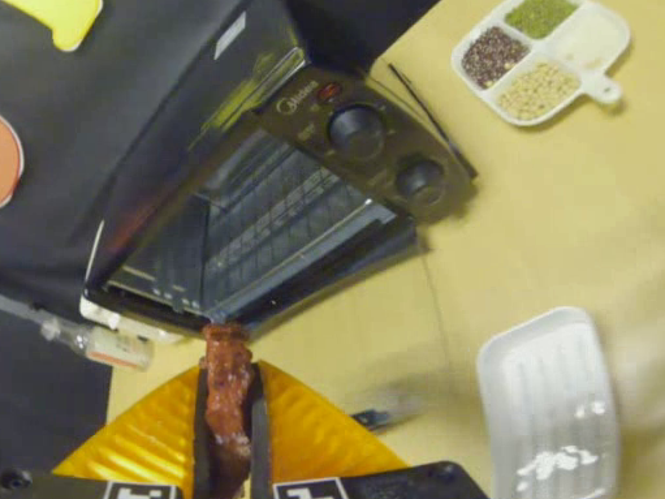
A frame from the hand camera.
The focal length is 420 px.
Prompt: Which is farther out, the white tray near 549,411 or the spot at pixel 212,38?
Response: The spot at pixel 212,38 is farther.

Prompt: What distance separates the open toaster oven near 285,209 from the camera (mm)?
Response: 443 mm.

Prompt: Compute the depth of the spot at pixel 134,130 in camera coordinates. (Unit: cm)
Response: Depth: 57.8 cm.

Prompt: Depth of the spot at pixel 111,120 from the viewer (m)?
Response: Looks like 0.555 m.

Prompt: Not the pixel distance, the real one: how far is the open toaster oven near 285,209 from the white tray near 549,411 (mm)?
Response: They're about 341 mm apart.

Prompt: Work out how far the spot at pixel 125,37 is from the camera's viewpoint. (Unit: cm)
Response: Looks like 46.8 cm.

